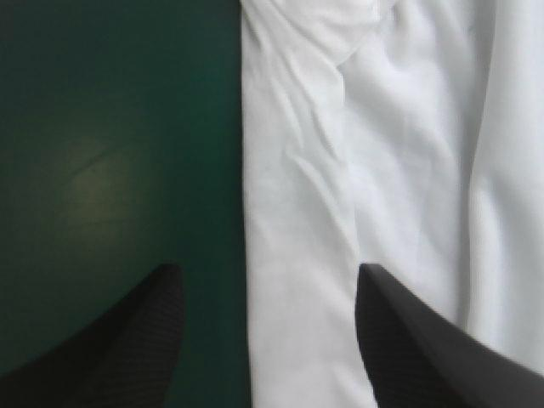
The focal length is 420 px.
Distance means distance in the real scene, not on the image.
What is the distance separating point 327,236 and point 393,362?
10.0 cm

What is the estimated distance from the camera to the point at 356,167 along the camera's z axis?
0.183 metres

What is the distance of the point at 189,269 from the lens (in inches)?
7.64

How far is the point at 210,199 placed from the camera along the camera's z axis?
0.615ft

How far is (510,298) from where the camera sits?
19.5cm

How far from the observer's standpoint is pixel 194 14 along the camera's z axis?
0.172m

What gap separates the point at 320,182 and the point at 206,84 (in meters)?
0.064

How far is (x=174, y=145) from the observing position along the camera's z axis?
0.601 ft

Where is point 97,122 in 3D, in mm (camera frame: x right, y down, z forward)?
(-73, -26, 181)

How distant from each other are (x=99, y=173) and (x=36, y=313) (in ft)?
0.245

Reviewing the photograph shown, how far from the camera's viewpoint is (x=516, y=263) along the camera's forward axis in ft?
0.628

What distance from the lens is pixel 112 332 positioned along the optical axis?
81 mm

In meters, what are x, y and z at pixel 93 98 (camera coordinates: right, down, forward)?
(-0.074, -0.036, 0.179)

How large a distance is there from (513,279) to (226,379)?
0.466ft

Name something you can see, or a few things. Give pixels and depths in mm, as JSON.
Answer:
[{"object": "T-shirt", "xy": [382, 170], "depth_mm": 183}]
